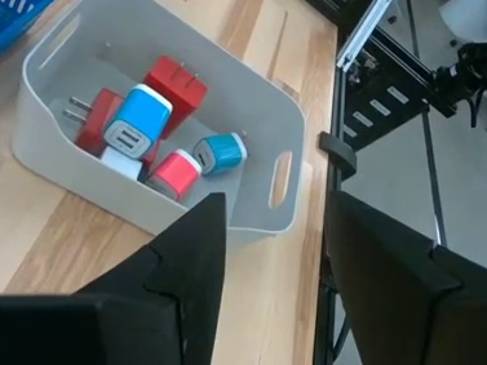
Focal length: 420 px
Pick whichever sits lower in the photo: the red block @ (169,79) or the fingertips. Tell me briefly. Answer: The fingertips are lower in the photo.
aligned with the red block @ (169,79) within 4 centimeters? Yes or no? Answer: no
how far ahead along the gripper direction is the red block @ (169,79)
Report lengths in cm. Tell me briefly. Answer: About 22.2 centimeters along the axis.
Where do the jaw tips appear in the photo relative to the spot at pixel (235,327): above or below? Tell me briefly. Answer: The jaw tips appear above the spot at pixel (235,327) in the photo.
